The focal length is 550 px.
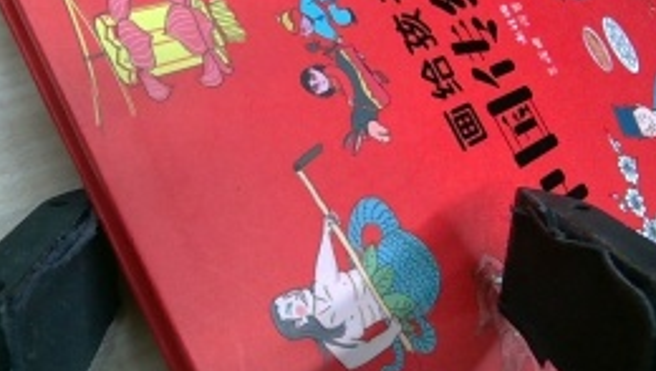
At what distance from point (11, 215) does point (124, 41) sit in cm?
3.6

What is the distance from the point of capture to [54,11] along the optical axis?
8.3cm

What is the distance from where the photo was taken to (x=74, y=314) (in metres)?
0.07

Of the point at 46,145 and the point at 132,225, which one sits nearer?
the point at 132,225

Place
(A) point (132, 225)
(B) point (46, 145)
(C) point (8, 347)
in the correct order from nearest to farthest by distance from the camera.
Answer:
(C) point (8, 347) → (A) point (132, 225) → (B) point (46, 145)

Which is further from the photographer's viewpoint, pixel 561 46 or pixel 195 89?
pixel 561 46

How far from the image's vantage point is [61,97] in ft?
0.27

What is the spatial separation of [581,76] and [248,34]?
0.12 meters

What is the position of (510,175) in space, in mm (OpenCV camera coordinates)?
(44, -2, 138)

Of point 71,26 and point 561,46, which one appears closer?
point 71,26

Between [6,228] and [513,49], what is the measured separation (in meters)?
0.14

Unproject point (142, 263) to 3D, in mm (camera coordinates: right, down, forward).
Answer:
(-28, 12, 80)

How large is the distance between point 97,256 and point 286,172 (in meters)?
0.04

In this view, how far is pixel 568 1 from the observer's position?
184 millimetres

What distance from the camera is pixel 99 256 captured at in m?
0.08

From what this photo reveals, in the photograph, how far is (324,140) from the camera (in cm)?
10.3

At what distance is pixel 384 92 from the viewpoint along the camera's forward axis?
120 millimetres

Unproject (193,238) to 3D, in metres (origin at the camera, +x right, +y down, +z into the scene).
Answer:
(-0.021, 0.008, 0.085)

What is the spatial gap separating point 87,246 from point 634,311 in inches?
2.90

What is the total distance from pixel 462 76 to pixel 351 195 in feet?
0.18

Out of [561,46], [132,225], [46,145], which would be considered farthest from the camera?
[561,46]

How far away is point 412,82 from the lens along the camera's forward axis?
0.13 metres

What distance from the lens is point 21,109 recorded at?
10.3cm
